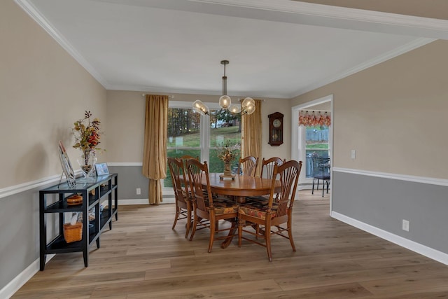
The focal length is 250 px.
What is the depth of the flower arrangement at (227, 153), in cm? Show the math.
Opposite edges: (226, 140), (226, 163)
Actual size: about 32.3 cm
Apparent size = 163 - 140 = 23 px
Depth = focal length * actual size / apparent size = 250 * 32.3 / 23 = 351.1 cm
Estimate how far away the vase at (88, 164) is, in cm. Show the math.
Opposite edges: (87, 150), (87, 176)
Actual size: about 31.9 cm
Apparent size = 176 - 150 = 26 px
Depth = focal length * actual size / apparent size = 250 * 31.9 / 26 = 306.7 cm
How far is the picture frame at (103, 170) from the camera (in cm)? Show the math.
Opposite edges: (95, 169), (108, 169)
Actual size: about 19.0 cm
Apparent size = 108 - 95 = 13 px
Depth = focal length * actual size / apparent size = 250 * 19.0 / 13 = 365.4 cm
